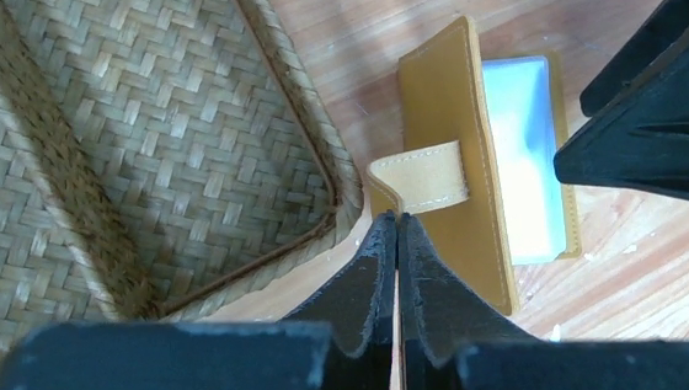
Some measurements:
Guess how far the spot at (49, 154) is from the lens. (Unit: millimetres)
approx. 182mm
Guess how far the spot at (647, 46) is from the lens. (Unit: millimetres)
approx. 207mm
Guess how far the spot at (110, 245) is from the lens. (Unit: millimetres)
approx. 198mm
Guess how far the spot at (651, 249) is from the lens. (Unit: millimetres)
approx. 269mm
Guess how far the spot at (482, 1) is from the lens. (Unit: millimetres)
approx. 255mm
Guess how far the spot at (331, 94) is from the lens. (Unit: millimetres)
approx. 243mm
